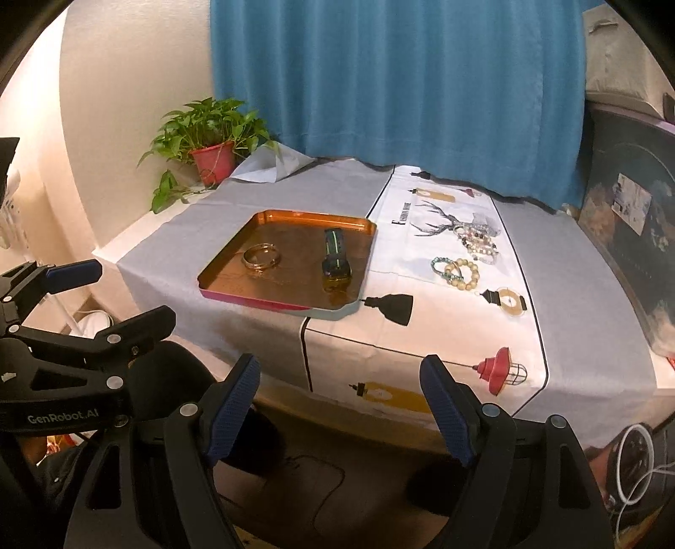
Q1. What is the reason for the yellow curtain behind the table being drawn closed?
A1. The curtain is blue, not yellow; the reason it is drawn is not evident.

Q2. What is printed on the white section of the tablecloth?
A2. Pictures of hanging lamps, antler-like branches and some lettering.

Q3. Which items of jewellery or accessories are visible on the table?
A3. A bangle, a watch and beaded bracelets.

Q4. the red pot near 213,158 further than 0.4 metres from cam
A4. Yes

